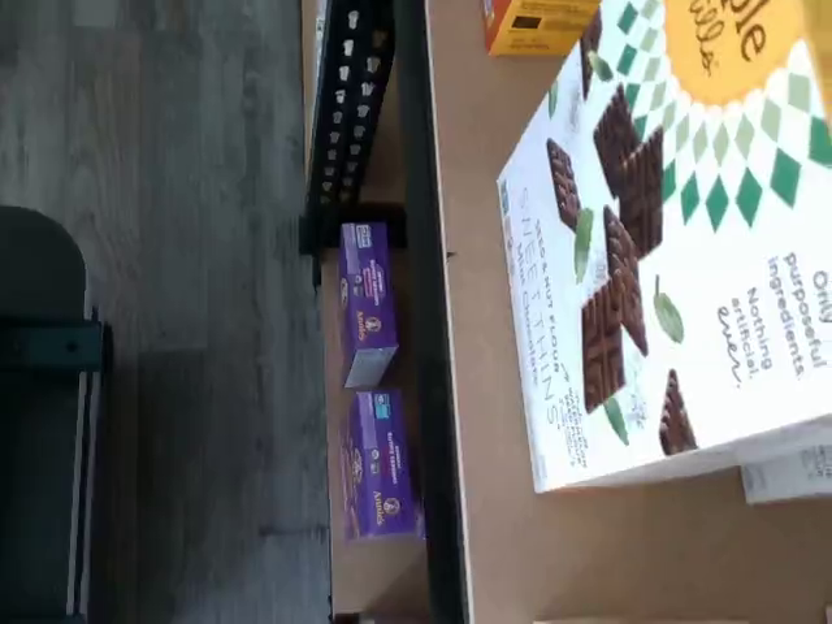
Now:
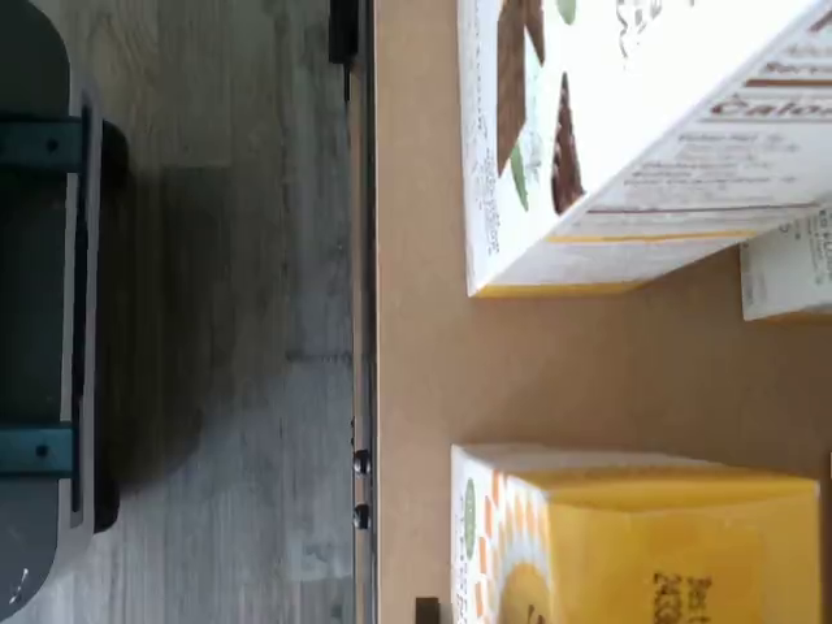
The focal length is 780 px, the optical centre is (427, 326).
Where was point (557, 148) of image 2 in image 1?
[665, 413]
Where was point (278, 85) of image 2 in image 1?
[252, 275]
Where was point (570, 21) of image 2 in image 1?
[677, 340]
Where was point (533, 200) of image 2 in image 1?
[635, 439]
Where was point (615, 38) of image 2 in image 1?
[728, 367]
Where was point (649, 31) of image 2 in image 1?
[761, 375]
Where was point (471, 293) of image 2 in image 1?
[540, 490]
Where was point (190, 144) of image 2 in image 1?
[168, 331]
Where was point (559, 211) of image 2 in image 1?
[669, 454]
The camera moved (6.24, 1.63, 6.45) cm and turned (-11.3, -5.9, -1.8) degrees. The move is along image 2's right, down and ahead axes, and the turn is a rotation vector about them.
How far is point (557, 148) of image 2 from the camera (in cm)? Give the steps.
In image 1: (665, 413)
Lens distortion: small
Corrected for the turn = (665, 413) rotated by (11.3, 5.9, 1.8) degrees = (755, 268)
Shift in x = 755 - 557 = 198 px
Pixels from centre = 755 - 427 = 328 px
Depth = (focal length × move right - pixels from centre × move ahead) / shift = (780 × 6.24 - 328 × 6.45) / 198 = (4867.2 - 2115.6) / 198 = 2751.6 / 198 = 13.9 cm
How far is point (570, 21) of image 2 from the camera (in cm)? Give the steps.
In image 1: (677, 340)
Lens distortion: small
Corrected for the turn = (677, 340) rotated by (11.3, 5.9, 1.8) degrees = (776, 192)
Shift in x = 776 - 570 = 206 px
Pixels from centre = 776 - 427 = 349 px
Depth = (focal length × move right - pixels from centre × move ahead) / shift = (780 × 6.24 - 349 × 6.45) / 206 = (4867.2 - 2251.05) / 206 = 2616.15 / 206 = 12.7 cm
